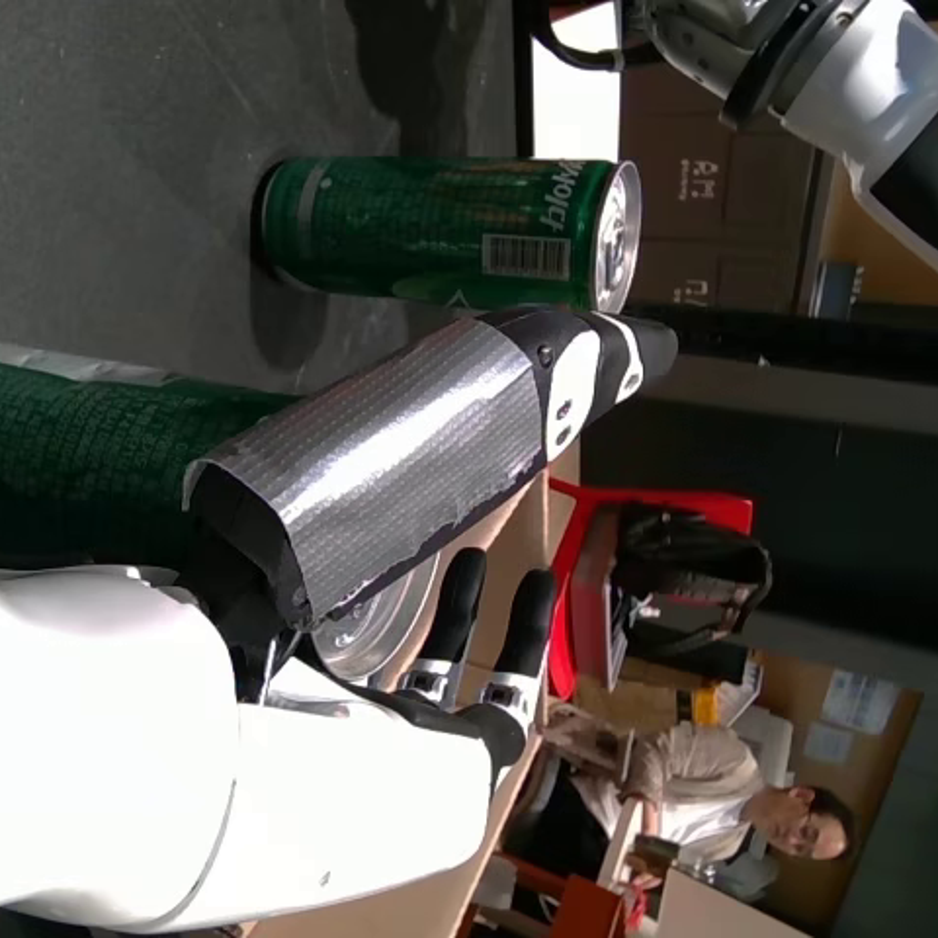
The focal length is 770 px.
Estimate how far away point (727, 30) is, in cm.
27.4
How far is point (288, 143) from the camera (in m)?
0.287
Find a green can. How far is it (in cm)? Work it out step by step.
Pixel: (446, 233)
Opposite edges: (262, 230), (637, 237)
Size in the image = √((637 - 262)² + (237 - 230)²) = 375 px
Real size ≈ 13.1 cm
Depth = focal length × real size / size in the image = 770 × 13.1 / 375 = 26.9 cm
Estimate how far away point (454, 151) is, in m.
0.402
